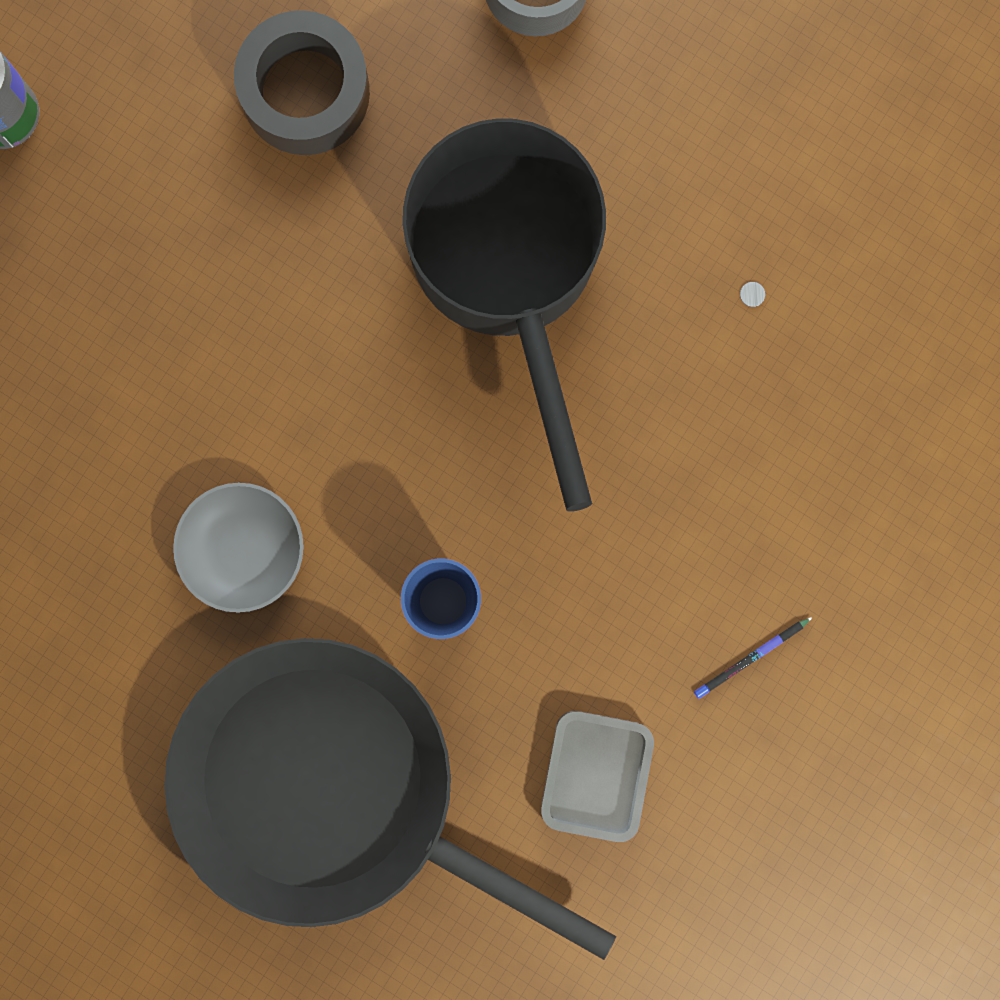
the bowl at (238, 547) / pixel (333, 677) distance = 0.14 meters
the bowl at (238, 547) z-depth = 1.53 meters
true distance the pan at (324, 791) to the pot at (510, 250) = 0.50 meters
range pixel (406, 583) to pixel (237, 410) = 0.24 meters
depth of the pot at (510, 250) = 1.56 meters
